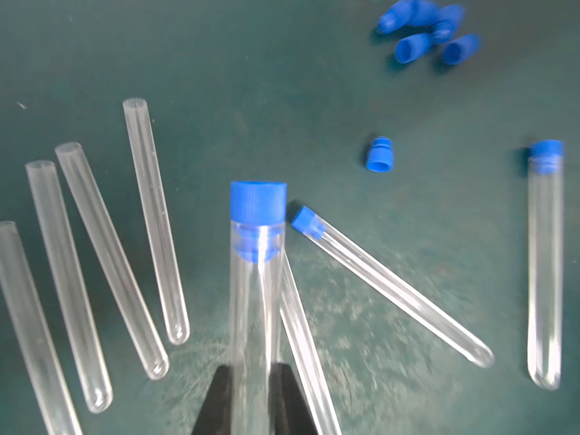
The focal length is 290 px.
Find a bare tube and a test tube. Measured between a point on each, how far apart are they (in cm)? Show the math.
Bare tube: pixel (45, 187), depth ~ 18.8 cm
Test tube: pixel (318, 230), depth ~ 19.5 cm
Gap in the image plane ~ 17.9 cm
Depth gap = 19.5 - 18.8 = 0.7 cm
Distance = sqrt(gap in the image plane**2 + depth gap**2) = sqrt(17.9**2 + 0.7**2) = 17.9 cm
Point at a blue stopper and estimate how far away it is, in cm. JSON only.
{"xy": [379, 158], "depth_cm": 19.8}
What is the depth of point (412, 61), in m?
0.215
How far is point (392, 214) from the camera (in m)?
0.206
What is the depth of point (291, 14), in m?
0.211
